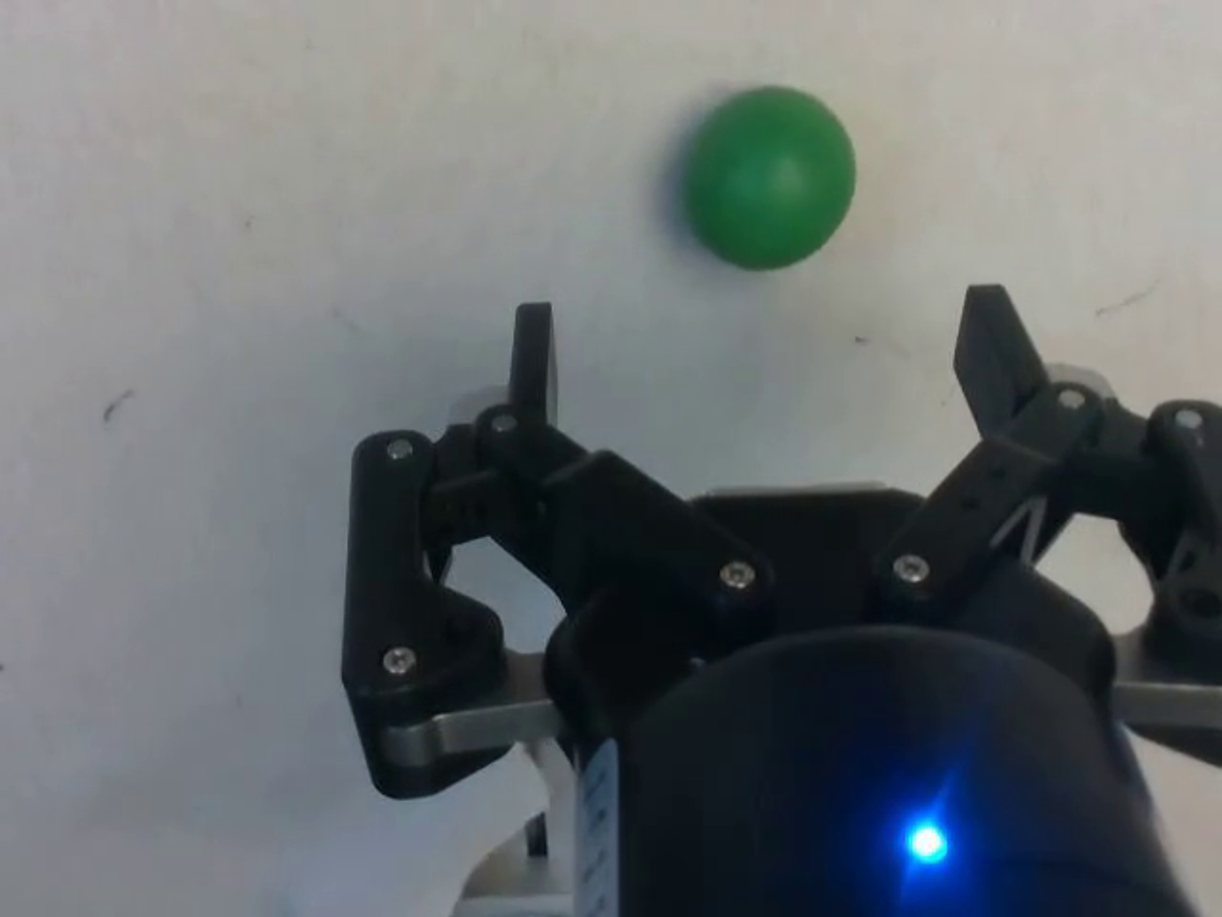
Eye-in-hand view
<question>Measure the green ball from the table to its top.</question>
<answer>approximately 0.038 meters</answer>
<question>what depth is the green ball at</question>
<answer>approximately 0.273 meters</answer>
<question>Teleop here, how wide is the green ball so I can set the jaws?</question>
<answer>approximately 0.041 meters</answer>
